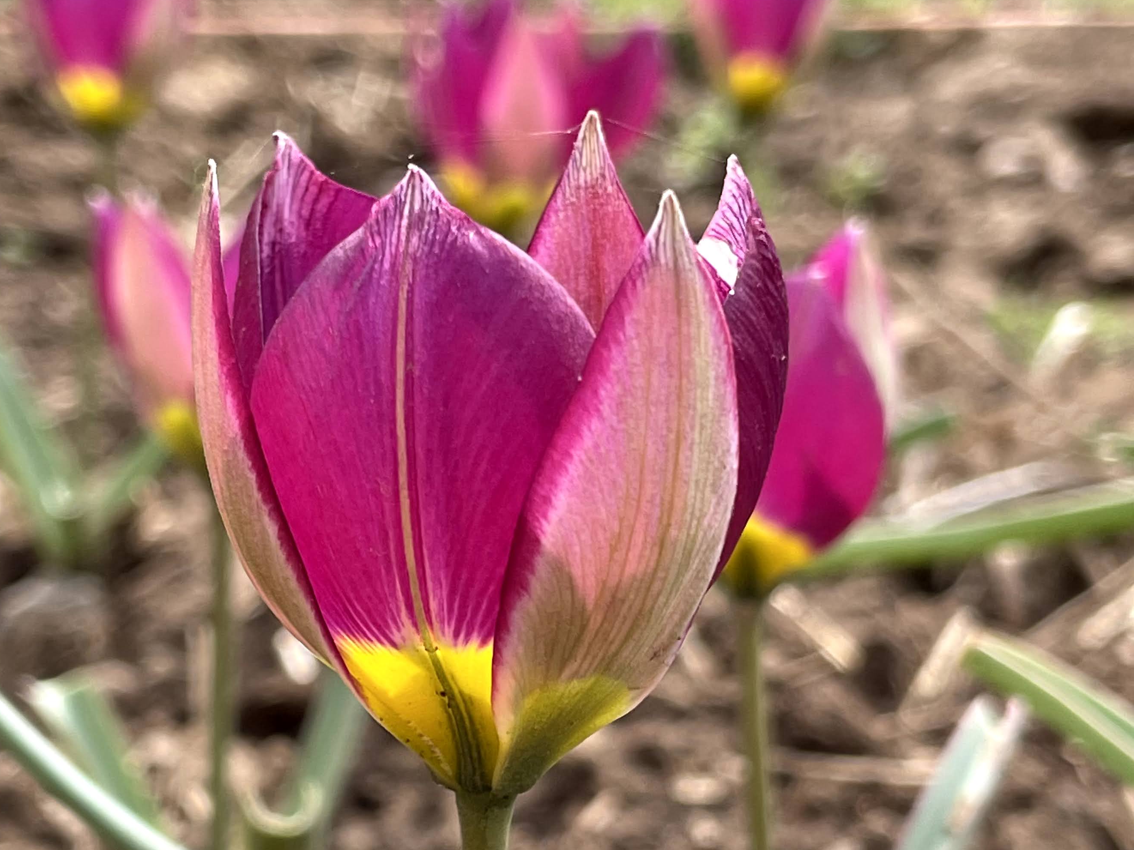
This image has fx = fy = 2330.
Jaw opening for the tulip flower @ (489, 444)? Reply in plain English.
That'd be about 41 millimetres.
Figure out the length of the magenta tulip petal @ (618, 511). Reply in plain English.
Looks like 41 millimetres.
